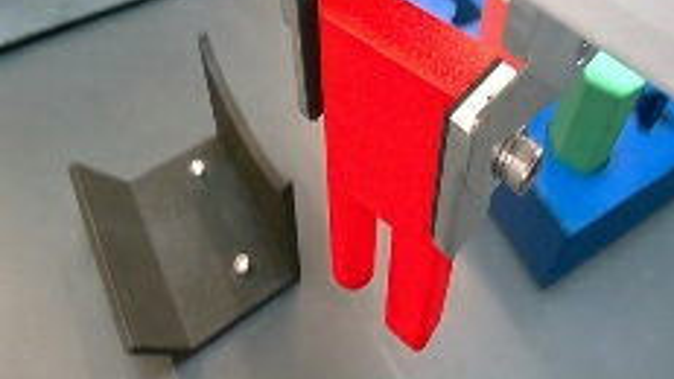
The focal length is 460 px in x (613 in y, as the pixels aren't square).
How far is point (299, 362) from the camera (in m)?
0.282
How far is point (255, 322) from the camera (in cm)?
29.3
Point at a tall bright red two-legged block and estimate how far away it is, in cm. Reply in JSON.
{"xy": [392, 74], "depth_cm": 12.2}
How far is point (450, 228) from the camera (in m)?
0.128
